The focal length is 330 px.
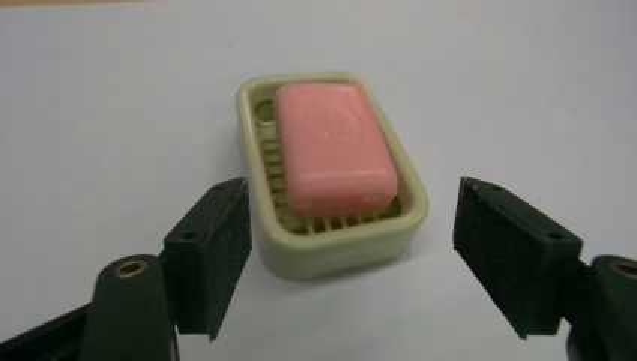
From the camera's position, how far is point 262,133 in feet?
0.644

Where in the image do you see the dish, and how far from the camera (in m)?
[334,253], 0.150 m

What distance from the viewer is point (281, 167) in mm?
171

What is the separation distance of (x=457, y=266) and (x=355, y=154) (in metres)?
0.084

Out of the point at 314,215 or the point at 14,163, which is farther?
the point at 14,163

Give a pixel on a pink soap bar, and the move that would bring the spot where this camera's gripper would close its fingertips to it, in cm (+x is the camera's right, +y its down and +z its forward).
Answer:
[335,148], offset (-0.1, -2.3, 4.6)

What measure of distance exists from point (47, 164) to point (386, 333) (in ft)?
0.684

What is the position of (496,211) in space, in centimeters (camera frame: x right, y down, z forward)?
(4.4, 0.8, 8.0)

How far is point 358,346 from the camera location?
5.77 inches

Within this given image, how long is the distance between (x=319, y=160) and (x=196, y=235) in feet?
0.300

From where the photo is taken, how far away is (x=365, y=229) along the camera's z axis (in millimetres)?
147

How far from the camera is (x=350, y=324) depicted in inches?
5.99

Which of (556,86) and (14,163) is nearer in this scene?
(14,163)

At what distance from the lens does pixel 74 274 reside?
152 mm

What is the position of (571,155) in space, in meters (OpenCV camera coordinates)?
(0.187, -0.019, 0.239)

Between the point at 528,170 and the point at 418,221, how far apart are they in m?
0.124

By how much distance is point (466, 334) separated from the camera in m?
0.155

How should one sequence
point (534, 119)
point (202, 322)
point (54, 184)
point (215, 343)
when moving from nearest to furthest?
1. point (202, 322)
2. point (215, 343)
3. point (54, 184)
4. point (534, 119)

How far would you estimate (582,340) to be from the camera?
0.203 ft
